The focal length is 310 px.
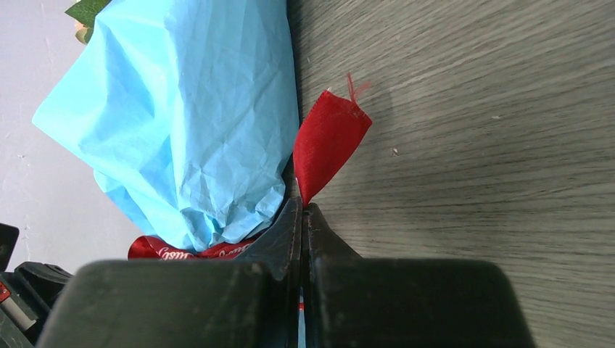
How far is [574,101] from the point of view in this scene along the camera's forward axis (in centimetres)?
9.5

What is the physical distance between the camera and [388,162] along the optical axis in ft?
0.492

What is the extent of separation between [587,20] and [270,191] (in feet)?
0.521

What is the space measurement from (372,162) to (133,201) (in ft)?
0.593

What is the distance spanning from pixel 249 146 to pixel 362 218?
72 millimetres

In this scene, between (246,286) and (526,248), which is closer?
(246,286)

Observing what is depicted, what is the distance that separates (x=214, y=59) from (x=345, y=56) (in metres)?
0.066

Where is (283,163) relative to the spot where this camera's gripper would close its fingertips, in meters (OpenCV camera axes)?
(-0.013, -0.024, 0.040)

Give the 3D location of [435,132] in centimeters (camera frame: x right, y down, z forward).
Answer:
(5.2, -1.8, 13.0)

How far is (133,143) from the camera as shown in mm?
185

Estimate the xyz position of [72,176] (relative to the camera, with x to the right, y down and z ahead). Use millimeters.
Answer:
(-405, 2, 531)

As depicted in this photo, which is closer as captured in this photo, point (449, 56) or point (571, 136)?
point (571, 136)

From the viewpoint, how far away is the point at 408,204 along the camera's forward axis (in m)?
0.144

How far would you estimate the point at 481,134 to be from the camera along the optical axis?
116 millimetres

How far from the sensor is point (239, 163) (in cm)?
17.0

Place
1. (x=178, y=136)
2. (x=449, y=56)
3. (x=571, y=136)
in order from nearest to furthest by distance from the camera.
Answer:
(x=571, y=136), (x=449, y=56), (x=178, y=136)

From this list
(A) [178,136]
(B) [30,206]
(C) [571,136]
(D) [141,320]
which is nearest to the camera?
(D) [141,320]

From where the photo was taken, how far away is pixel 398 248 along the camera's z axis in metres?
0.151

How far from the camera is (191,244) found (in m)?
0.205

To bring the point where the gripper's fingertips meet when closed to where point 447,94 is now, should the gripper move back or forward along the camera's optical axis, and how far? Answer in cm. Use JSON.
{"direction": "back", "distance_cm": 2.5}

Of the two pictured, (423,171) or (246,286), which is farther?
(423,171)

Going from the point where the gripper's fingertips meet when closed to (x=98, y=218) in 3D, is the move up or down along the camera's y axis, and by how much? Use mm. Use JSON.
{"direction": "down", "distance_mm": 60}

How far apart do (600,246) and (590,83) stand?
0.049 m

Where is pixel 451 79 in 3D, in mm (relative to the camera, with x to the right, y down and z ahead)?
(56, -38, 122)

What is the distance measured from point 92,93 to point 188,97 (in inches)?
2.71

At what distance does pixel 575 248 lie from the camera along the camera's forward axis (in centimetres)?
9.9

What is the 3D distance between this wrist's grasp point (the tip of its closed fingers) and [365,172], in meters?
0.039
